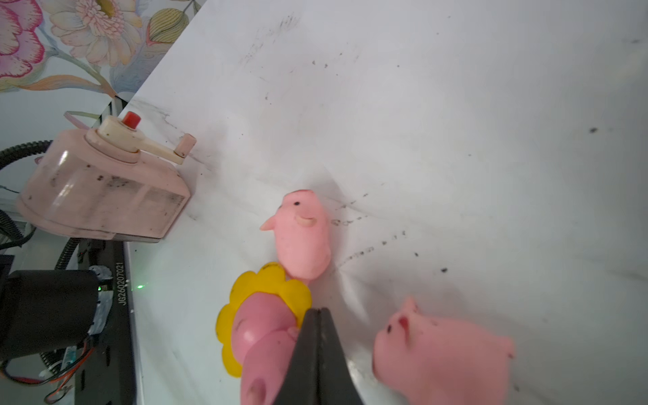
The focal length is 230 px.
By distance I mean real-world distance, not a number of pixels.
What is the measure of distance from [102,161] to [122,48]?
0.31 m

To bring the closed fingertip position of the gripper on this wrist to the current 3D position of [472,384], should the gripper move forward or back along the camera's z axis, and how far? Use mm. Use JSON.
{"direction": "back", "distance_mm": 19}

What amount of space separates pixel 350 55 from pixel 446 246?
14.0cm

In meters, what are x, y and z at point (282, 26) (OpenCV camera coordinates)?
(-0.031, -0.147, 0.216)

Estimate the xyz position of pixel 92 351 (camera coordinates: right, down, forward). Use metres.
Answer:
(-0.202, 0.136, 0.205)

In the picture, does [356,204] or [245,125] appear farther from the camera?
[245,125]

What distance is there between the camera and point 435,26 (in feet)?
0.47

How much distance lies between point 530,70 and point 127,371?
334 millimetres

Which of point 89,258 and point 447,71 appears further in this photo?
point 89,258

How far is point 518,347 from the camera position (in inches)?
3.57

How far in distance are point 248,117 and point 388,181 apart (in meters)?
0.14

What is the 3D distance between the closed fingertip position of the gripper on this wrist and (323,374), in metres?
0.03

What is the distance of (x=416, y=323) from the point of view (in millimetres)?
86

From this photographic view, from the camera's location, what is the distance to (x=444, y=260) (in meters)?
0.11

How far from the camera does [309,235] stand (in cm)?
11.9

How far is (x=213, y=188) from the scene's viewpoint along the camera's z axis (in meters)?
0.20

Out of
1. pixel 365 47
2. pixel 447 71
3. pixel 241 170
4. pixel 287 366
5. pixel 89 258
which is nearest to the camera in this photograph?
pixel 287 366

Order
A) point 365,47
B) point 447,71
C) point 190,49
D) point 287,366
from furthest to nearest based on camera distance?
point 190,49 → point 365,47 → point 447,71 → point 287,366

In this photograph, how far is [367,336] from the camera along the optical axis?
0.381ft

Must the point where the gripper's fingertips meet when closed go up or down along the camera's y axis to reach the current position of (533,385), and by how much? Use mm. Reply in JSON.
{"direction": "down", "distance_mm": 19}

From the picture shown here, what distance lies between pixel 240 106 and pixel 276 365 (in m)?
0.20

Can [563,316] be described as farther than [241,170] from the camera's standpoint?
No

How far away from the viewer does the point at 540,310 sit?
0.297ft

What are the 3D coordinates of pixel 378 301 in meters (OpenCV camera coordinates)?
(0.033, 0.054, 0.118)

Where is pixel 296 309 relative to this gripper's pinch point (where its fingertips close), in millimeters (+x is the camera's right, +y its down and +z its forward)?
(-8, 3, 16)

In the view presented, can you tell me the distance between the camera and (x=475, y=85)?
123 millimetres
